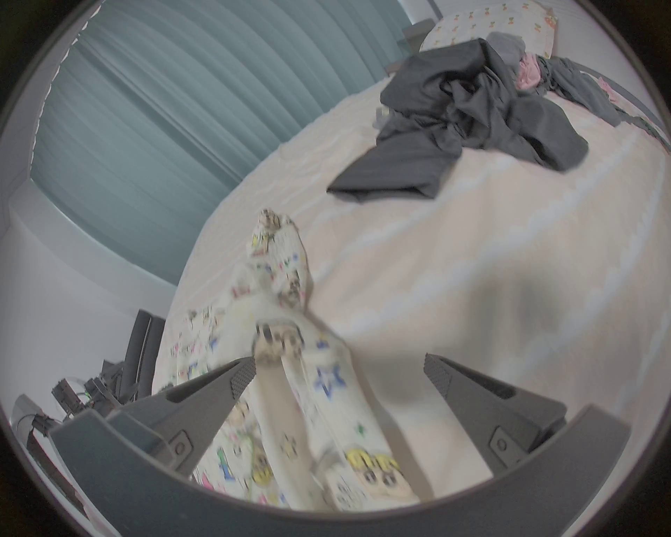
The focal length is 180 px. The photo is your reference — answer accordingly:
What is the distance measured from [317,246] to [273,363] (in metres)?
0.139

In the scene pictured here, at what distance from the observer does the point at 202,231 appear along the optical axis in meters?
1.001

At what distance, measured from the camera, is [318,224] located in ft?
0.791

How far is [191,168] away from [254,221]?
47.38 inches

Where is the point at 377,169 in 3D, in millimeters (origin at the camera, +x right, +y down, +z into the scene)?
(48, -112, 186)

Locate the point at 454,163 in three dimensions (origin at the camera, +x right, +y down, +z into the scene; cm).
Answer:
(13.4, -11.8, 16.3)

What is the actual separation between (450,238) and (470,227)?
0.020 m

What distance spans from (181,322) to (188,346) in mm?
195

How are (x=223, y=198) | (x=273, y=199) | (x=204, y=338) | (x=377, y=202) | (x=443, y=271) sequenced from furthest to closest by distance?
(x=223, y=198), (x=273, y=199), (x=204, y=338), (x=377, y=202), (x=443, y=271)

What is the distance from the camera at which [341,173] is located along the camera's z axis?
216mm

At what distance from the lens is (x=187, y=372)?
0.878 feet

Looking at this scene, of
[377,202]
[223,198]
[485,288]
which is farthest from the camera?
[223,198]

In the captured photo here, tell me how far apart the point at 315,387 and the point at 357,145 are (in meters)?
0.372

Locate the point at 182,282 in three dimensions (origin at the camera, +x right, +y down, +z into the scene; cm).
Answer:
(-70.3, 6.3, 68.1)

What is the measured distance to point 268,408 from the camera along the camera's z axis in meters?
0.117

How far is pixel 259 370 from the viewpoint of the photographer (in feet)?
0.415

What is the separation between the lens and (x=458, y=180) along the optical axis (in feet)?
0.494

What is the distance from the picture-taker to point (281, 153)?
701 millimetres

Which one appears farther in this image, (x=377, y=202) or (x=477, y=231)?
(x=377, y=202)

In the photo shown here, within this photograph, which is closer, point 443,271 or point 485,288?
point 485,288

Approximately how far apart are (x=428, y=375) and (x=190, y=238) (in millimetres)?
2001

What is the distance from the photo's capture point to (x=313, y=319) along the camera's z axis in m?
0.170

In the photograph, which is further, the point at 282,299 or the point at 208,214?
the point at 208,214
